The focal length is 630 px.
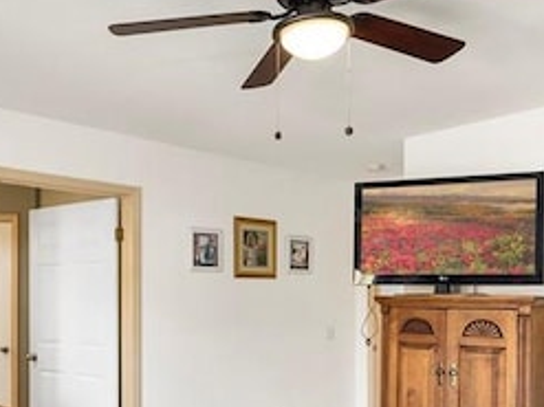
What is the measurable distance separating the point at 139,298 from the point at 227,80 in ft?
5.32

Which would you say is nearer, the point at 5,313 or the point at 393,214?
the point at 393,214

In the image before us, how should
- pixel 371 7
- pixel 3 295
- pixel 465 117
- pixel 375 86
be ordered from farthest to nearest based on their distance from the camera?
1. pixel 3 295
2. pixel 465 117
3. pixel 375 86
4. pixel 371 7

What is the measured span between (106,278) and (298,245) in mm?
1746

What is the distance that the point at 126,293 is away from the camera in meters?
4.01

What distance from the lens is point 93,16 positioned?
2398 mm

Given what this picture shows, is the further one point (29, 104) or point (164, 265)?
point (164, 265)

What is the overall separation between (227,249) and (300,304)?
92 cm

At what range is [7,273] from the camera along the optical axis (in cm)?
485

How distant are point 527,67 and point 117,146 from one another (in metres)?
2.33

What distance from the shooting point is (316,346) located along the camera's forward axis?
5.27 meters

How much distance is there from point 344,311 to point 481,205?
2265 mm

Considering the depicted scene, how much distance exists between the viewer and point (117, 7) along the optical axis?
92.1 inches

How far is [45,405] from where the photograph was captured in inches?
168

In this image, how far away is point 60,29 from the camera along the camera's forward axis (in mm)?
2499

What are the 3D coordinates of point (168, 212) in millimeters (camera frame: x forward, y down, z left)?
(4288, 74, 724)

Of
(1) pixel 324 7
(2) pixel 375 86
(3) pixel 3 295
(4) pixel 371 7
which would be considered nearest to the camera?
(1) pixel 324 7

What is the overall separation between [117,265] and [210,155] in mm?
1085

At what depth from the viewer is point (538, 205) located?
3561 millimetres

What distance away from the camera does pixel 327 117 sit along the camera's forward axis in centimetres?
382

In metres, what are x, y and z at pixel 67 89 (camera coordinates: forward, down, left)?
(3.17, -0.56, 1.04)

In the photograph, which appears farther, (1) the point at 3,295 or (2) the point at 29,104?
(1) the point at 3,295

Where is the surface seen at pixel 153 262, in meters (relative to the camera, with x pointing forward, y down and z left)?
(4.14, 0.41, 0.81)
